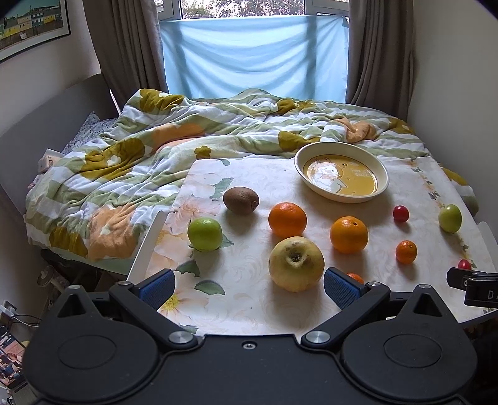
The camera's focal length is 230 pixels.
What's the actual width across the green apple at (204, 232)?
roughly 5.0 cm

the kiwi how wide
5.6 cm

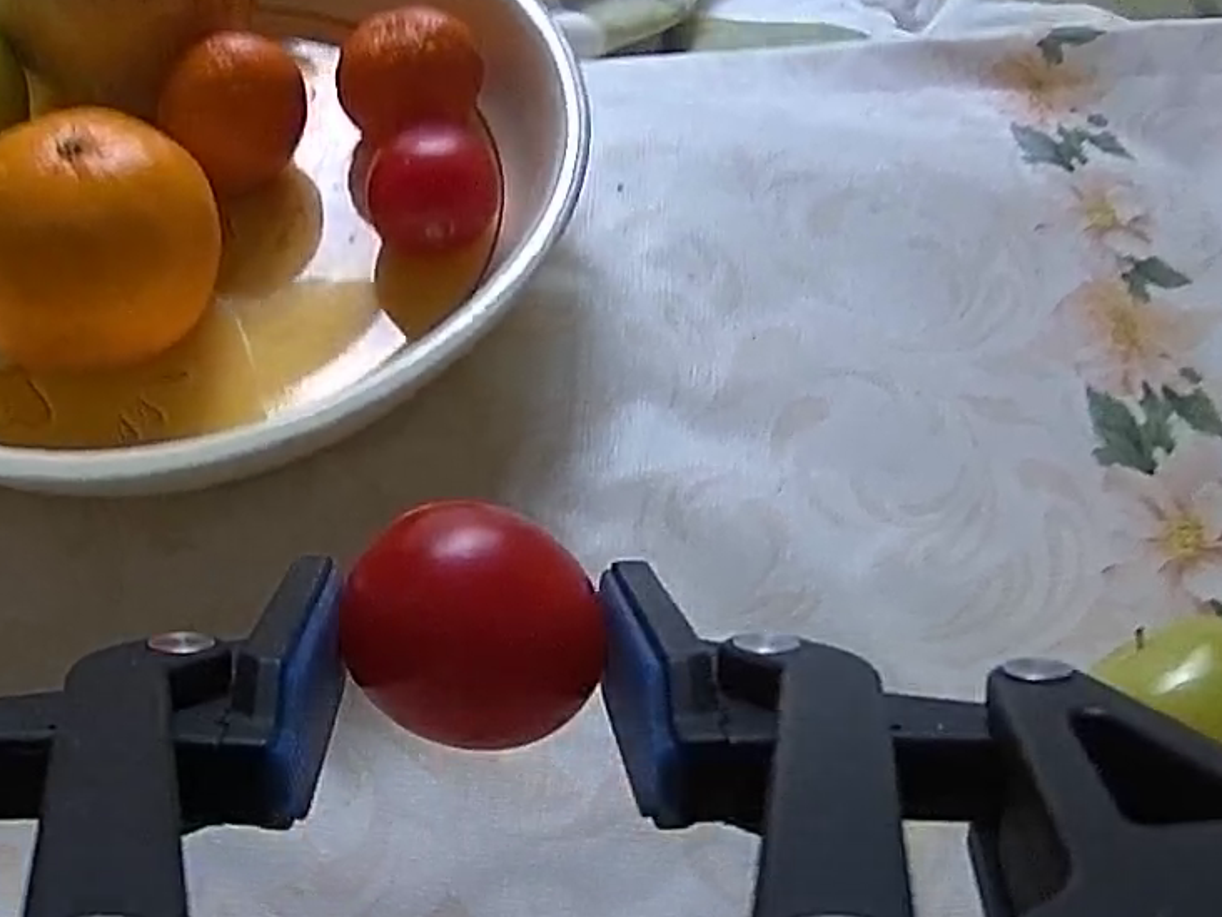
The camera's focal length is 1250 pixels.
What's the actual width across the red fruit at (468, 627)?
roughly 2.8 cm

